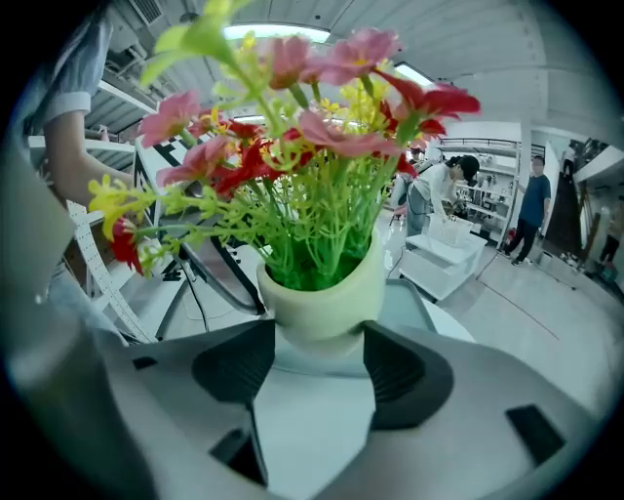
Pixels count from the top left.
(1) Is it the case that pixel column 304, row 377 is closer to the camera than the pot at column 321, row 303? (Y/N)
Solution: N.
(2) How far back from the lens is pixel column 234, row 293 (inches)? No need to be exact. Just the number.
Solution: 4
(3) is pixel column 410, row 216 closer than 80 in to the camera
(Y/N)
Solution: Y.
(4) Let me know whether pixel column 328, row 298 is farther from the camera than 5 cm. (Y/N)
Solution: Y.
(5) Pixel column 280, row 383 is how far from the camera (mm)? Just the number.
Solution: 175
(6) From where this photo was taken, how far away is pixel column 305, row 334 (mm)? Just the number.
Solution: 82
